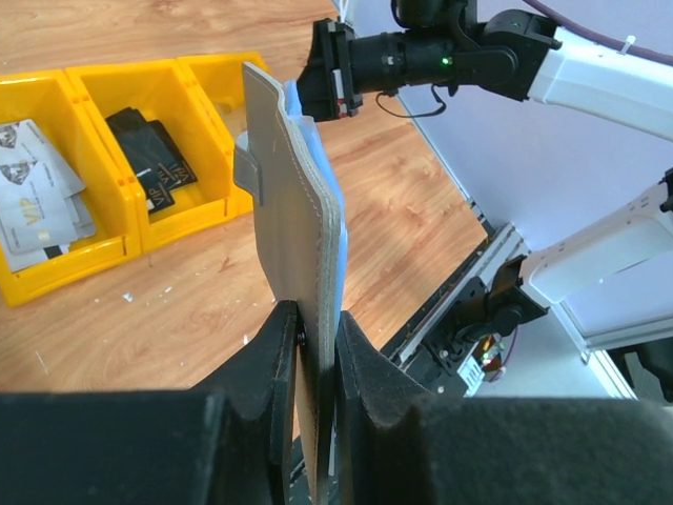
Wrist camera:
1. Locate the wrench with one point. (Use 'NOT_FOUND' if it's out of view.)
NOT_FOUND
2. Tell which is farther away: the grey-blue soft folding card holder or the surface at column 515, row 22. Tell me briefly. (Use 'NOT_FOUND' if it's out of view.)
That's the surface at column 515, row 22.
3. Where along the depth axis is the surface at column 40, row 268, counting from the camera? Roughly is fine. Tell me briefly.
Its depth is about 0.37 m.
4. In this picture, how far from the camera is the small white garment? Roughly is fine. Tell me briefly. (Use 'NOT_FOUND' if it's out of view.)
NOT_FOUND
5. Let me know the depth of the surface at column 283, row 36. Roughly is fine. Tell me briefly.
Roughly 0.74 m.
